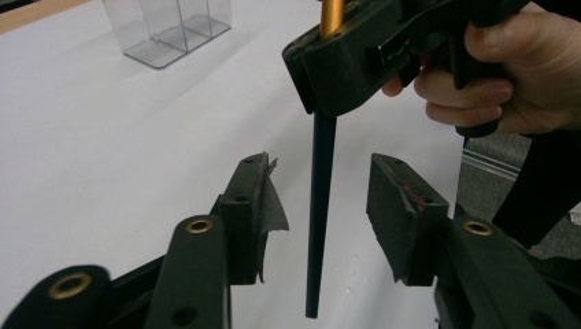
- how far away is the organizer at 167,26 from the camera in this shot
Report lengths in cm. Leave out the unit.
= 29.5
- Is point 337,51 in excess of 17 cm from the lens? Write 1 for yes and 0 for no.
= 0
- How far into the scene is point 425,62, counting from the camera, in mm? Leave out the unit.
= 168
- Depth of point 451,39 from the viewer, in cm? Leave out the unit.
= 12.4
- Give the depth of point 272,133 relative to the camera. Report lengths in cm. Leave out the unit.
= 26.7
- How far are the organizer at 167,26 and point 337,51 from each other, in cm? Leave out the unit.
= 27.2
